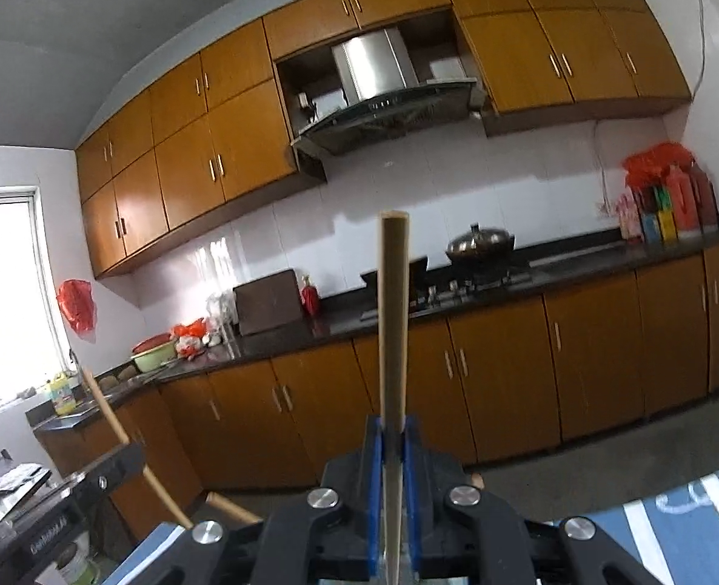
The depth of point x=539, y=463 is 1.33 metres.
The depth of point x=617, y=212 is 1.58 metres.
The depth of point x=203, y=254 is 2.23 metres.
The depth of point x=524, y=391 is 1.33 metres.
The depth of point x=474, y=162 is 1.79 metres.
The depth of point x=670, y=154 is 1.31 metres.
